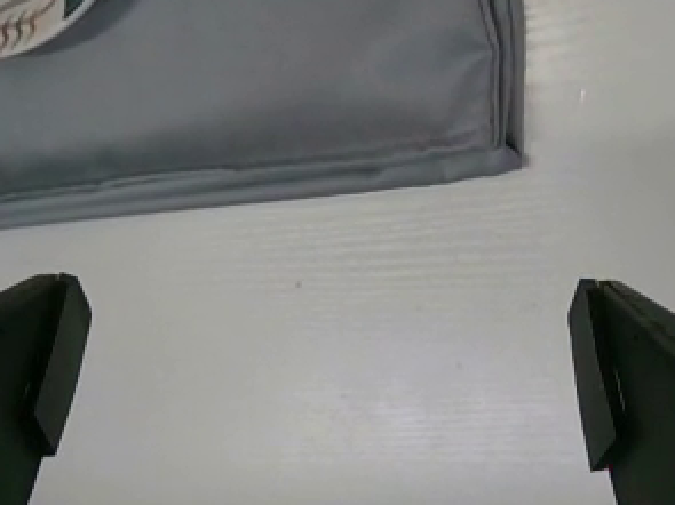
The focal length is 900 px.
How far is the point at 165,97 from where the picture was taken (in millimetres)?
387

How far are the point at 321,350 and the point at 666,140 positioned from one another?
0.548ft

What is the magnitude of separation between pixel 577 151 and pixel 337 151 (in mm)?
94

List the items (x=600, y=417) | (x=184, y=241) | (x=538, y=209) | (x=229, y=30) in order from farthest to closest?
(x=184, y=241) > (x=229, y=30) > (x=538, y=209) > (x=600, y=417)

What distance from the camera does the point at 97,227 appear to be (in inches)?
16.68

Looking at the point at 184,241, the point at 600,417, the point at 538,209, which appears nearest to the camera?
the point at 600,417

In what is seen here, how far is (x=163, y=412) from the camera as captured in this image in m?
0.433

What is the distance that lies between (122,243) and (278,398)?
0.102 metres

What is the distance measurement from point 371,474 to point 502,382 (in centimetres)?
7.5

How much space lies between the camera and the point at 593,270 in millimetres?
336

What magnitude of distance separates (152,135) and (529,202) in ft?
0.548

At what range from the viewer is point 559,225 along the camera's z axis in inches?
13.28

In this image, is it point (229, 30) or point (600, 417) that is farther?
point (229, 30)

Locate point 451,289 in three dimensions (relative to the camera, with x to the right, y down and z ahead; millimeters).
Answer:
(46, 14, 360)

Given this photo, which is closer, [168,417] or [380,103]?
[380,103]

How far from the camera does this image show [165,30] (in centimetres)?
38.0

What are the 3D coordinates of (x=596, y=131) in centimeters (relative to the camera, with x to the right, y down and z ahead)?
(9.4, -4.4, 32.3)

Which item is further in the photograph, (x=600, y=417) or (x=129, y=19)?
(x=129, y=19)

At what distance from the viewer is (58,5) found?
0.383 m

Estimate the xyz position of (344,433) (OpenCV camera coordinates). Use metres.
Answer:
(0.003, 0.078, 0.396)

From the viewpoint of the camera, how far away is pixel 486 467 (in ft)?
1.224

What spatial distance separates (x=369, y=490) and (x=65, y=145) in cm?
20.7

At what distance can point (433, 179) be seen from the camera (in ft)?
1.145
